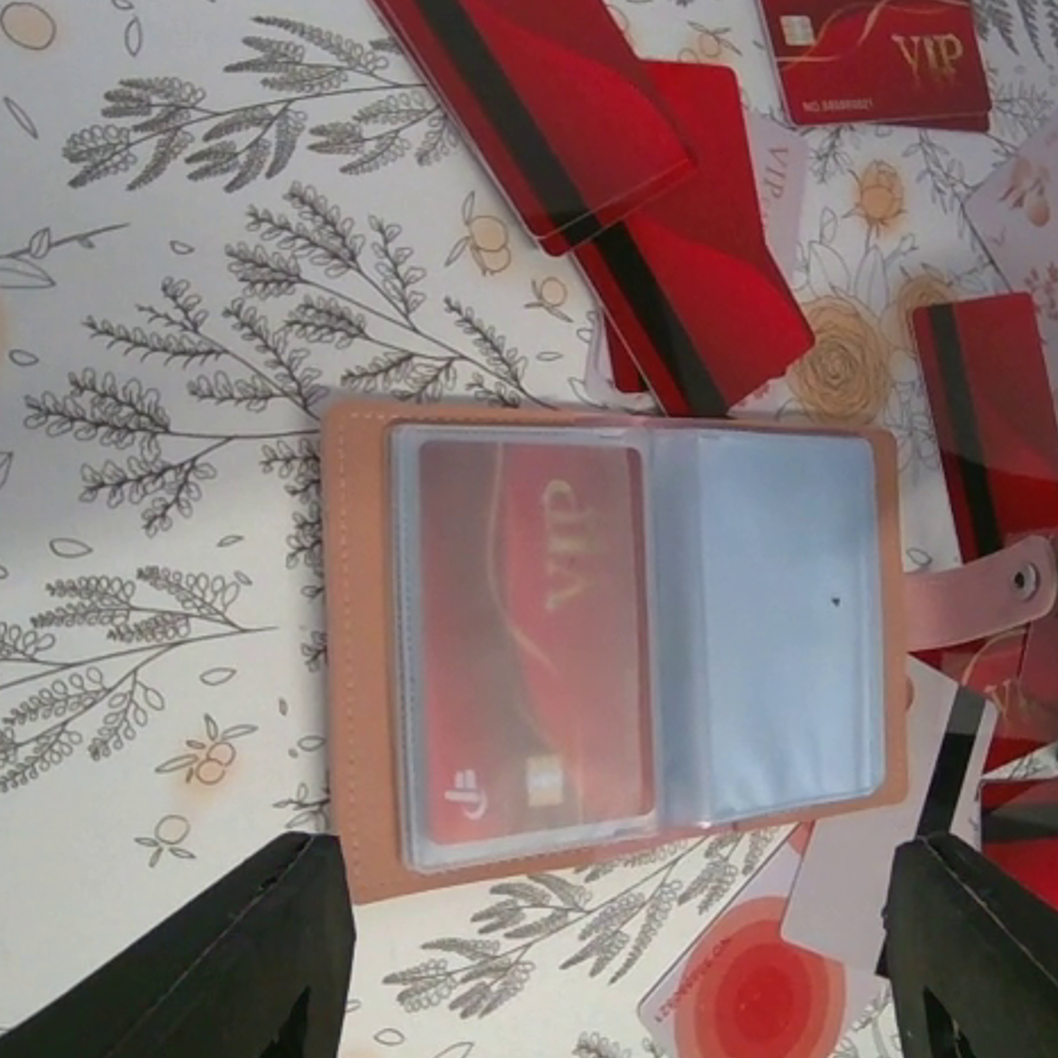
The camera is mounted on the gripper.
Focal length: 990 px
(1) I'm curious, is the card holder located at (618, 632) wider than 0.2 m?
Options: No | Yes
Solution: No
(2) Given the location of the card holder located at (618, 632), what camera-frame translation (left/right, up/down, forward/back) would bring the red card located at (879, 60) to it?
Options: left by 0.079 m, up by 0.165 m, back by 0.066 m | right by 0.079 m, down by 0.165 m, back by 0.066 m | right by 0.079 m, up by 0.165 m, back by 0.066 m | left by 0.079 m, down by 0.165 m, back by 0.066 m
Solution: left by 0.079 m, down by 0.165 m, back by 0.066 m
